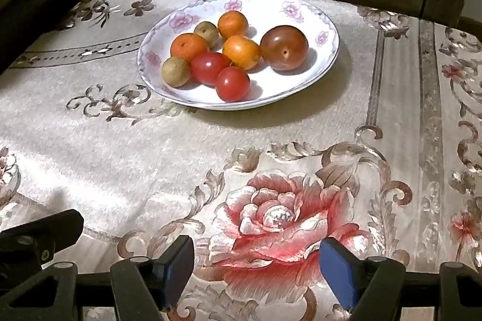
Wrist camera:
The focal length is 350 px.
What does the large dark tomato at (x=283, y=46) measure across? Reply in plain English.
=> About 3.9 cm across.
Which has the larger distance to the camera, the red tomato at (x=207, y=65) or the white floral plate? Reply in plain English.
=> The white floral plate.
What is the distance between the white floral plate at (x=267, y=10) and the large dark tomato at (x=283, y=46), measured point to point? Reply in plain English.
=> Looks like 9.6 cm.
